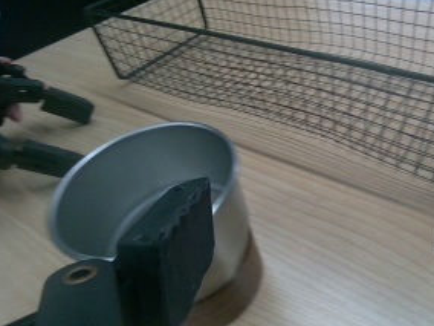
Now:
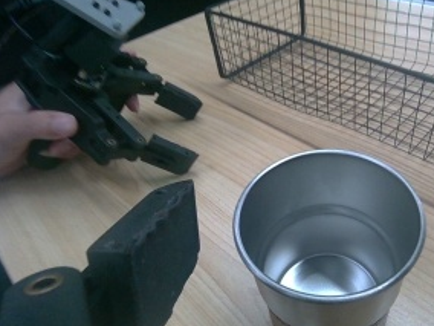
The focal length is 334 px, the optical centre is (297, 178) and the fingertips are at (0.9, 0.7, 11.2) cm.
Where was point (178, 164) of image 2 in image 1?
[59, 167]
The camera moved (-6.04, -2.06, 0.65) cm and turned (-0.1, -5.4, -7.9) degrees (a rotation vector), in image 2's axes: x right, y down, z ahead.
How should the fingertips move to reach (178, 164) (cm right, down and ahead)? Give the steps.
In image 1: (59, 167)
Lens distortion: small
Corrected for the turn = (59, 167) rotated by (0.1, 5.4, 7.9) degrees = (107, 138)
Disparity in x = 107 - 178 = -71 px
Pixels from centre = 107 - 297 = -190 px
Depth = (focal length * move right - pixels from centre * move ahead) / disparity = (334 * (-6.04) - (-190) * 0.65) / (-71) = (-2017.36 - (-123.5)) / (-71) = -1893.86 / (-71) = 26.7 cm
Right of the camera = (x - centre x) * depth / focal length = (178 - 297) * 26.7 / 334 = -9.5 cm
Down from the camera = (y - centre y) * depth / focal length = (164 - 178) * 26.7 / 334 = -1.1 cm
Offset = (right, down, depth) - fingertips = (-9.5, -1.1, 26.7) - (0.9, 0.7, 11.2) = (-10.4, -1.8, 15.5) cm
Would the fingertips close on that exact spot? no
